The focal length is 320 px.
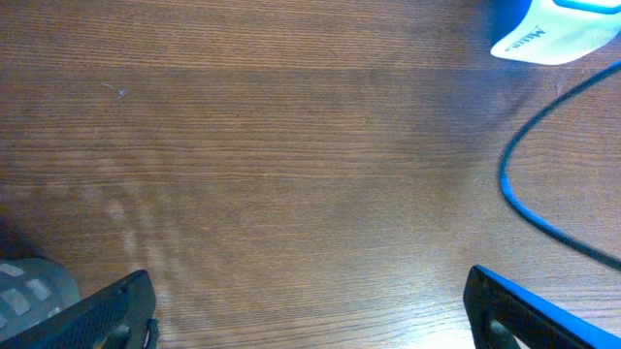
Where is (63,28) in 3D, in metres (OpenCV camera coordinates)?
(-0.217, -0.129, 0.272)

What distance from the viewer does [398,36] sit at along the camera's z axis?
12.14 inches

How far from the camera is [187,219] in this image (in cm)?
29.2

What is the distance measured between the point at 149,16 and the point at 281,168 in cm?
18.0

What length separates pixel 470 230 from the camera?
12.88 inches

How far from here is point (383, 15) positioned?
306 millimetres

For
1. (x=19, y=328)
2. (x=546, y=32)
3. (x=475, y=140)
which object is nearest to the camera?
(x=19, y=328)

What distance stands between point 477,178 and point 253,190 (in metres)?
0.229

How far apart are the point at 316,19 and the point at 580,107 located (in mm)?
297

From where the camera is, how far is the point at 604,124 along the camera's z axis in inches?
13.40

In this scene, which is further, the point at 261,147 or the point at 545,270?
the point at 545,270

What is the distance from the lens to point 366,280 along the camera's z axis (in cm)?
31.6

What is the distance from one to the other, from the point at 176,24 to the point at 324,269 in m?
0.268

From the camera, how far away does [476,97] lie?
1.053 feet

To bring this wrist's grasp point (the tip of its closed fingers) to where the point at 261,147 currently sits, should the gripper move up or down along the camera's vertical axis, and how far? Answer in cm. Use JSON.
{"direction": "up", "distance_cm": 6.0}

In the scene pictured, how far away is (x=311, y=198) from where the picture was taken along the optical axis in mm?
305

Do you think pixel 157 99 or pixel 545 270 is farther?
pixel 545 270

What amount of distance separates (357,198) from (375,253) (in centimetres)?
5.9

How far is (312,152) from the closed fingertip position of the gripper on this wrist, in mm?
215

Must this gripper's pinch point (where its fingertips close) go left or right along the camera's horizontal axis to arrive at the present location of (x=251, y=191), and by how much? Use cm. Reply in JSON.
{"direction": "left", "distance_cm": 5.6}

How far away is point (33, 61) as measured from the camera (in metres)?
0.271

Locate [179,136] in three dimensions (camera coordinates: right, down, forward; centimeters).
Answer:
(-12.2, -3.6, 28.8)

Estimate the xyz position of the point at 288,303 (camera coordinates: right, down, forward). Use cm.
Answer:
(-2.3, 12.6, 30.8)

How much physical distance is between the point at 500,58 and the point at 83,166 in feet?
1.366

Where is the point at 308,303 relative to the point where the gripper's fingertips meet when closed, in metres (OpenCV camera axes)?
(-0.003, 0.093, 0.215)

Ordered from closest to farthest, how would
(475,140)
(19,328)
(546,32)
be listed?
1. (19,328)
2. (546,32)
3. (475,140)
